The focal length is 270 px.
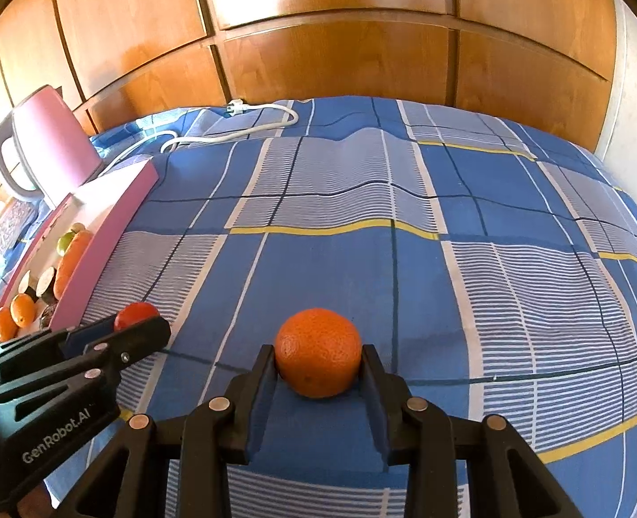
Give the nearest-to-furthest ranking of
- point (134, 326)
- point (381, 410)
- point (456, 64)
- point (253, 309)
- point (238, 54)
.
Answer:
point (381, 410), point (134, 326), point (253, 309), point (456, 64), point (238, 54)

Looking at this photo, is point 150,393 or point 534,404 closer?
point 534,404

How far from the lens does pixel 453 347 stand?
0.121 m

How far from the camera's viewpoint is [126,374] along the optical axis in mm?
130

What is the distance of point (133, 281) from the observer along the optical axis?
0.187 metres

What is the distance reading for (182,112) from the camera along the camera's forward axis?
1.391 feet

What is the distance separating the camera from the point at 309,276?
17.1 centimetres

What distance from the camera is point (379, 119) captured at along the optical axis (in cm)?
31.6

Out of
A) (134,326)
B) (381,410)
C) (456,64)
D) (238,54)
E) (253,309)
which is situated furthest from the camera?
(238,54)

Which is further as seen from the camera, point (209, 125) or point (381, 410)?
point (209, 125)

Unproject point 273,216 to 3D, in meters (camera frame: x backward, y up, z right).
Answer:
(-0.217, 0.034, -0.036)

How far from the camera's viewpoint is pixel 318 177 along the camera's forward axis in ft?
0.812

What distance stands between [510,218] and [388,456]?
21.3 cm

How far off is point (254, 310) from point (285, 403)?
60 mm

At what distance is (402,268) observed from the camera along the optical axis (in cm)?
16.7

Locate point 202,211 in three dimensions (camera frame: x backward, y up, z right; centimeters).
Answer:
(-23.8, 4.6, -10.9)

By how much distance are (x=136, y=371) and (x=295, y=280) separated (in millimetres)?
120

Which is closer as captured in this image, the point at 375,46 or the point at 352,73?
the point at 375,46

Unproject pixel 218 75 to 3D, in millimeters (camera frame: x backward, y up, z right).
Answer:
(-387, 333, -176)

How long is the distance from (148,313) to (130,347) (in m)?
0.032

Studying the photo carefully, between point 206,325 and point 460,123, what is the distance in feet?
1.279

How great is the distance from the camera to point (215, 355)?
5.45 inches

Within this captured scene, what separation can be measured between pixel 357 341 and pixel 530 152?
0.354 m
